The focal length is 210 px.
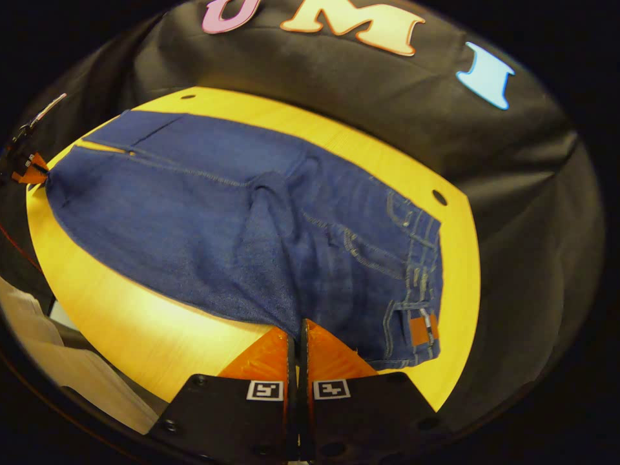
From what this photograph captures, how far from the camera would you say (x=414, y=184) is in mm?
445

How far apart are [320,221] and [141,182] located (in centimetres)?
26.9

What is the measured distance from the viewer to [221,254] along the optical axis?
192mm

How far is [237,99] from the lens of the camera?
469 millimetres

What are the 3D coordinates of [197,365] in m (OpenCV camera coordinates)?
(-0.103, 0.142, 0.133)

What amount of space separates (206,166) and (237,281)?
0.205 metres

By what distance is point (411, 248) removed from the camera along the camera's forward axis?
28.7 centimetres

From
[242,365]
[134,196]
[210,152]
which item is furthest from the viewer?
[210,152]

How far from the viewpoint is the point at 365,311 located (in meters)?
0.206

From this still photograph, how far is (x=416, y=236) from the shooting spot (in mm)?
304

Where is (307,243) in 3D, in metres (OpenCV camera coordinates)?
(-0.002, 0.014, 0.231)

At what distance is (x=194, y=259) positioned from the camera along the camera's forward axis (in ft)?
0.596

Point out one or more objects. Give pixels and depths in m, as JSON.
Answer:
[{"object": "table", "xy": [141, 330], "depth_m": 0.132}, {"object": "jeans", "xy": [193, 213], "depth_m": 0.214}]

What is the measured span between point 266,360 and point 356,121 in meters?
0.636

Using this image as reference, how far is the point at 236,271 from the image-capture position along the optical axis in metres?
0.182

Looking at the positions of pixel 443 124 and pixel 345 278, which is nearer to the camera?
pixel 345 278

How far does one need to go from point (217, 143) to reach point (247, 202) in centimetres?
16.7

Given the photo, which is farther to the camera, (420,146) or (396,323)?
(420,146)
